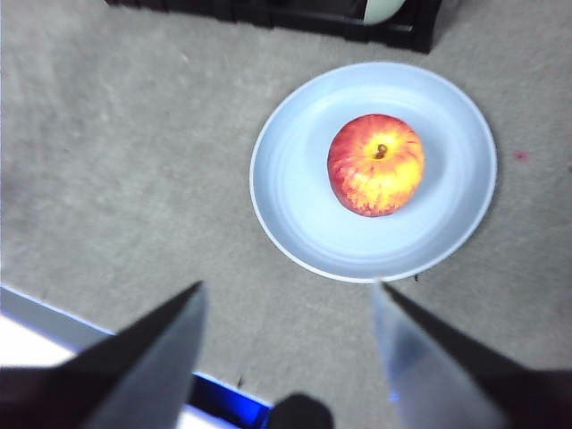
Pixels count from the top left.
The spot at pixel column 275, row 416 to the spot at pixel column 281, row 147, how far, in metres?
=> 0.223 m
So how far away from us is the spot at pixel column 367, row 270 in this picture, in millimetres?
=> 327 mm
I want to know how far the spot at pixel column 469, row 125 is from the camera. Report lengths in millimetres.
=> 331 mm
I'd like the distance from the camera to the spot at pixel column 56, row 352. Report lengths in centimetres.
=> 36.6 cm
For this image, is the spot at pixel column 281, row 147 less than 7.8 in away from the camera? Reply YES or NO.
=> NO
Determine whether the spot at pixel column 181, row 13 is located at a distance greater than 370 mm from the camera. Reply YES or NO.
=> YES
